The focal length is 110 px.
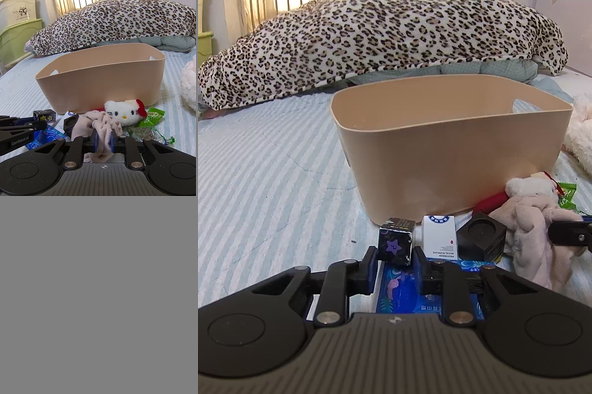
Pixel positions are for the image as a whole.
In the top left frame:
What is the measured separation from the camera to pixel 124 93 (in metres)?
0.219

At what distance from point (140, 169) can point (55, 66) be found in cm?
36.4

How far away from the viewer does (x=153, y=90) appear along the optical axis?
0.215m

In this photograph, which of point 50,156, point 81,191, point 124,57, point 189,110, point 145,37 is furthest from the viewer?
point 145,37

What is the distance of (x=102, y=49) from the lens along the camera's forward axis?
357 millimetres

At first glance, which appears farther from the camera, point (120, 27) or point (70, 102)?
point (120, 27)

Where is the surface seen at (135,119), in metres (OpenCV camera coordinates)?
(0.069, 0.039, 0.198)

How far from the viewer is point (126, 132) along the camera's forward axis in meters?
0.203

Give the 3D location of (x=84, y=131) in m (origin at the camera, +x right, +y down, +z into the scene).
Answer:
(-0.017, 0.041, 0.135)

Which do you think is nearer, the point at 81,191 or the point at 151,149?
the point at 81,191

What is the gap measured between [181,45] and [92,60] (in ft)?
1.926

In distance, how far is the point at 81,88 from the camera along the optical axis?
0.217 metres

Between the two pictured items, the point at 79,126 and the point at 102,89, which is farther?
the point at 102,89

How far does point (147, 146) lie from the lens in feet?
0.238

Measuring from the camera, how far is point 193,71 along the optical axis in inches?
8.34

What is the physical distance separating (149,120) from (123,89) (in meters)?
0.081

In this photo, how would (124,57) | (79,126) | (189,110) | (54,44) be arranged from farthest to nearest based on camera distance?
(54,44) > (124,57) > (189,110) > (79,126)

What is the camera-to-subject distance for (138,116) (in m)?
0.200

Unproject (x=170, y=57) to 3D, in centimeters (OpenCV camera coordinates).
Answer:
(37.6, -22.0, 47.3)

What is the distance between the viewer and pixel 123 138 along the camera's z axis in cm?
9.2

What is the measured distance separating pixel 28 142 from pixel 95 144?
109 millimetres

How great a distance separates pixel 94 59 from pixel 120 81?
0.212 metres

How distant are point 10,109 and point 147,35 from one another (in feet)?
2.605
